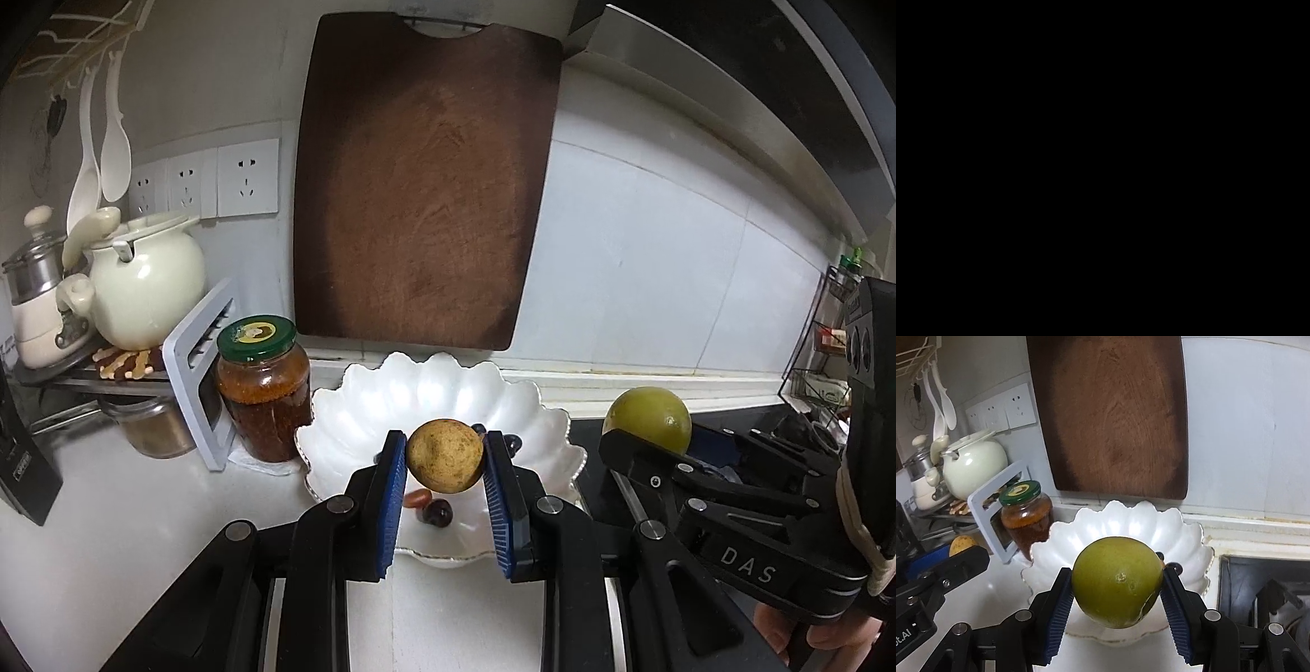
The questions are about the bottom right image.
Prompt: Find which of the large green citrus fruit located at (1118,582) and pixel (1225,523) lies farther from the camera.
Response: pixel (1225,523)

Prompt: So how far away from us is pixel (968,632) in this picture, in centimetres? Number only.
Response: 6.3

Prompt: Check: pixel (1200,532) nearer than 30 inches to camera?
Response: yep

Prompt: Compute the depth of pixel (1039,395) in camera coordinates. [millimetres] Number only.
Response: 377

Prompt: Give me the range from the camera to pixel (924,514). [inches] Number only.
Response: 17.8

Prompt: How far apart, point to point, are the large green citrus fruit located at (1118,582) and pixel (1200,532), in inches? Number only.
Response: 10.9

